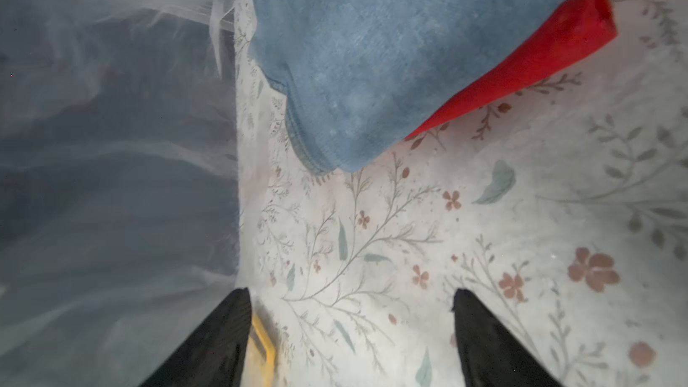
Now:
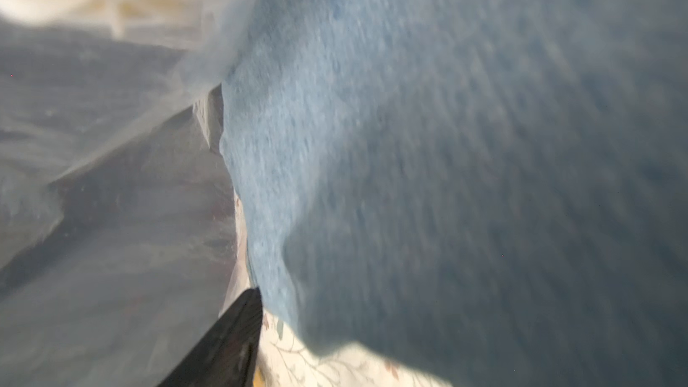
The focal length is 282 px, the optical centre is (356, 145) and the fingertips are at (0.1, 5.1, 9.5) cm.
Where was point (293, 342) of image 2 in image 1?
[306, 287]
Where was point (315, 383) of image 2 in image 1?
[330, 321]
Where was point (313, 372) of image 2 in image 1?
[328, 311]
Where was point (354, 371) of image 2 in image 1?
[379, 296]
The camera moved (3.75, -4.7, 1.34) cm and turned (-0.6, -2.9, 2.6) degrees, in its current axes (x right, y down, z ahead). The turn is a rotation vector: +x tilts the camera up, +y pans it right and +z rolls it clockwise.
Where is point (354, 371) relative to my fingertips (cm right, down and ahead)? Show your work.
In image 1: (379, 296)
Lens distortion: small
With the camera's turn undone = (379, 296) rotated by (0.6, 2.9, -2.6) degrees = (400, 292)
Disparity in y = 292 - 371 = -79 px
Pixels from centre = 292 - 145 = 147 px
Depth = (focal length · move down - pixels from centre · move ahead) / disparity = (282 · (-4.7) - 147 · 1.34) / (-79) = (-1325.4 - 196.98) / (-79) = -1522.38 / (-79) = 19.3 cm
Right of the camera ≈ -0.1 cm
Down from the camera ≈ 14.4 cm
Offset = (right, down, depth) - fingertips = (-0.1, 14.4, 19.3) - (0.1, 5.1, 9.5) = (-0.2, 9.3, 9.8) cm
If I closed now, would that point be between the fingertips? no
